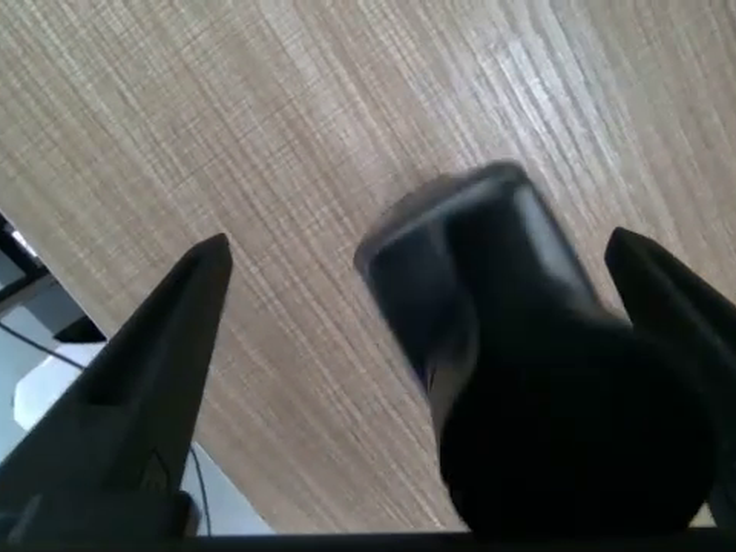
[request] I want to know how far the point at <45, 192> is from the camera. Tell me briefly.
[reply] The distance between the lens and the point at <45, 192> is 18 cm.
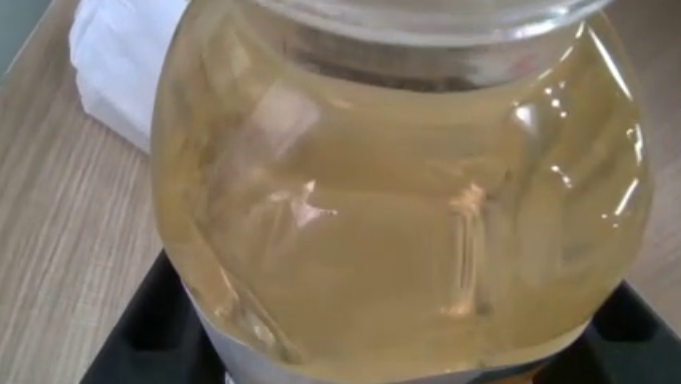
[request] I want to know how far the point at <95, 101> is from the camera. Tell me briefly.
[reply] The distance between the lens and the point at <95, 101> is 31 cm.
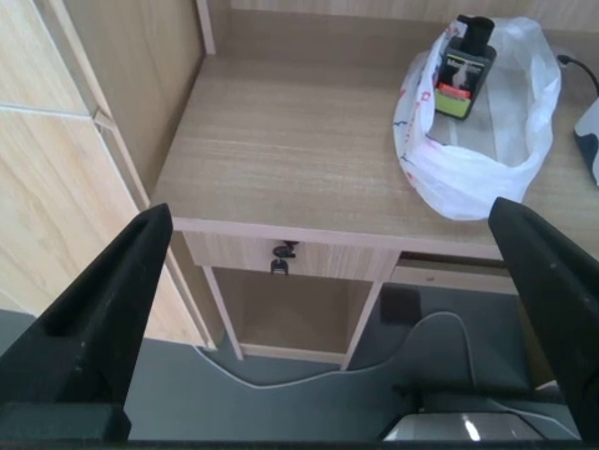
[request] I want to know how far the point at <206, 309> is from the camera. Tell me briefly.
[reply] The distance between the lens and the point at <206, 309> is 95 cm.
